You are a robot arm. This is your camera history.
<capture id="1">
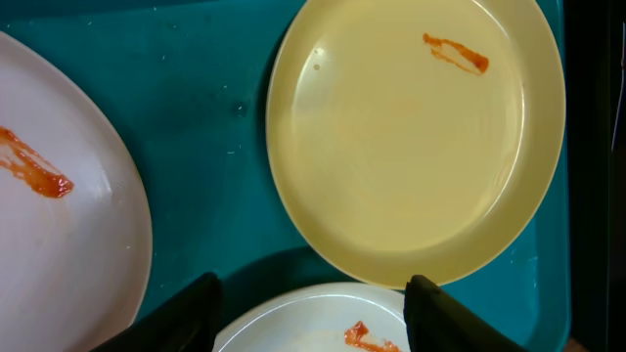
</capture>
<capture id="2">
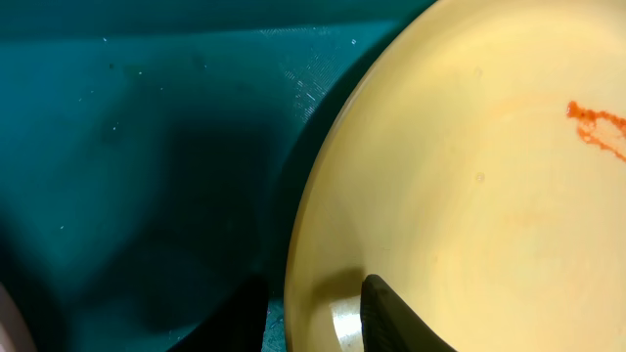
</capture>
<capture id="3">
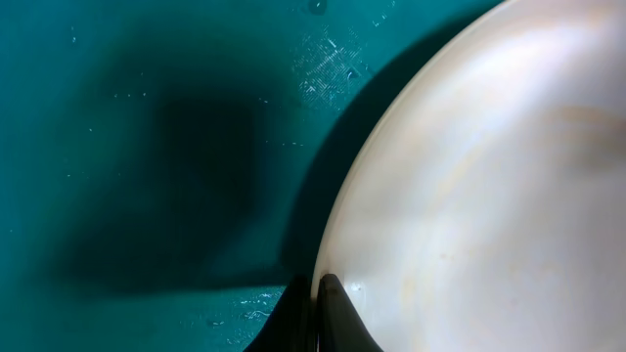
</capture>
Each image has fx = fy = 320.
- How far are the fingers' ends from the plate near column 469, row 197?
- 0.06 m
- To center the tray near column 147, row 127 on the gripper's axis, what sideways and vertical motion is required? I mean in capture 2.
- Left 0.04 m; up 0.05 m
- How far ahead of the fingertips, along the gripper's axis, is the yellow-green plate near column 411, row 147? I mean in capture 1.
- 0.11 m
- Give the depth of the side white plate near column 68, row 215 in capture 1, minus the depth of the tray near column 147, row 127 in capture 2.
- 0.06 m
